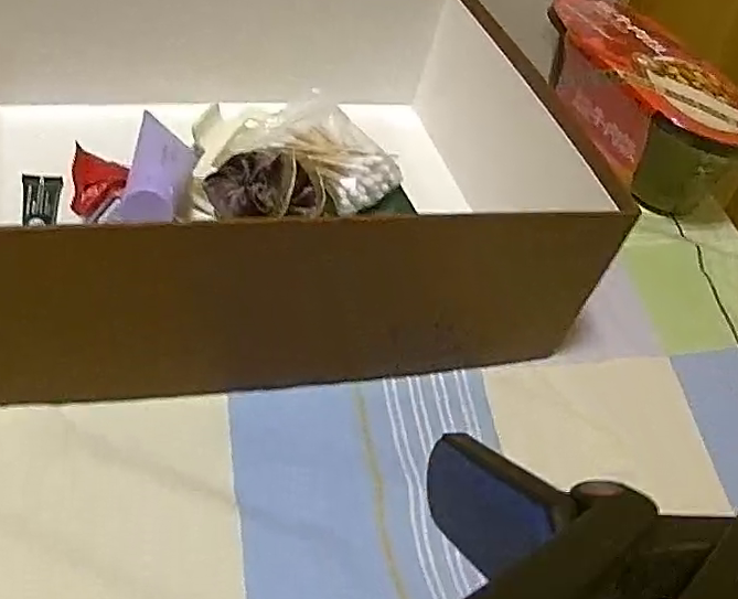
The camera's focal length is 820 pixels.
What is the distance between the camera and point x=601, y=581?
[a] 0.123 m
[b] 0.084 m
[b] 0.084 m
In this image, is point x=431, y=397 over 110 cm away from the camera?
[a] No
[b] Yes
[a] No
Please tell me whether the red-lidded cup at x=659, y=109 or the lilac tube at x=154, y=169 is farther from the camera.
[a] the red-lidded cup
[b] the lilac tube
[a] the red-lidded cup
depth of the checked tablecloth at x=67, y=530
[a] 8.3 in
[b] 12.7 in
[b] 12.7 in
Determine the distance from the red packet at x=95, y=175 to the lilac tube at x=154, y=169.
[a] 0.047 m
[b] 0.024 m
[a] 0.047 m
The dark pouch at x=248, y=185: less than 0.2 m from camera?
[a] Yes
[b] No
[b] No
